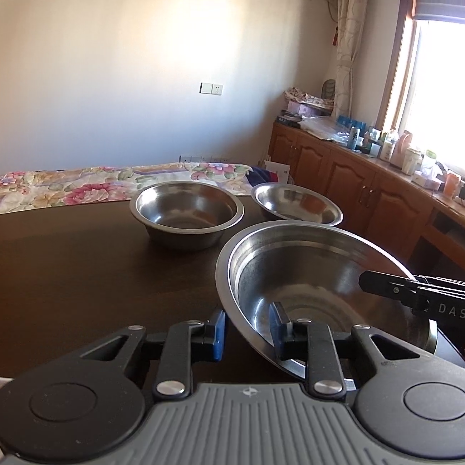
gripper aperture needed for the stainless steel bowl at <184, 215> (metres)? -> 0.117
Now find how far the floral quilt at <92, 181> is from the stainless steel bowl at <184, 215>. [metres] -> 0.931
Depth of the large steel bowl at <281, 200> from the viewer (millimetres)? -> 402
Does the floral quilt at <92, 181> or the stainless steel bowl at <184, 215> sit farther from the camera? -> floral quilt
